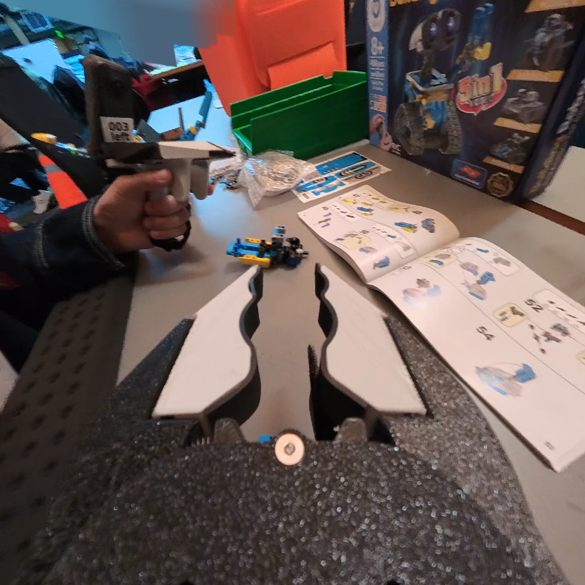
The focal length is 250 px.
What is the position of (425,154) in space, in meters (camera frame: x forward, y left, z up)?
(0.398, -0.215, 0.224)

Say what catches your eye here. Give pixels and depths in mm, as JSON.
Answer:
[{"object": "desk", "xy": [177, 285], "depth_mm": 332}, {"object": "toy assembly", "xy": [267, 250], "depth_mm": 315}]

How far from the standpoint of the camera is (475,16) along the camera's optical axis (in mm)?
253

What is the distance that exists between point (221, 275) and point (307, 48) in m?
0.627

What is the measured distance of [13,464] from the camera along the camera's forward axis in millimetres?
188

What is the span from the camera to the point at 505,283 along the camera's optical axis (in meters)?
0.225

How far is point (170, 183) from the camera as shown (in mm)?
278

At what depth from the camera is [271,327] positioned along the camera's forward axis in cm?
25.5

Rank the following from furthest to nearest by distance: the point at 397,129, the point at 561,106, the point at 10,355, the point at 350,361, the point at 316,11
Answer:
the point at 316,11, the point at 397,129, the point at 10,355, the point at 561,106, the point at 350,361

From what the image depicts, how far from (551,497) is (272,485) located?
0.194 meters

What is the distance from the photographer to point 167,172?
10.67 inches

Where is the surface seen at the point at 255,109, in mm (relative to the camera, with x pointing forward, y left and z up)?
(597, 90, 444)

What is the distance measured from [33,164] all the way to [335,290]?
3.529 m

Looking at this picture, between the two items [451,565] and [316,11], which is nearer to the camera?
[451,565]

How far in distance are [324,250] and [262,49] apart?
0.540m

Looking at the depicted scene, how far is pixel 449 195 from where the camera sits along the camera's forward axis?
34.9cm

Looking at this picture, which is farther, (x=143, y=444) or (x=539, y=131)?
(x=539, y=131)

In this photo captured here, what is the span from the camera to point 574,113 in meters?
0.241
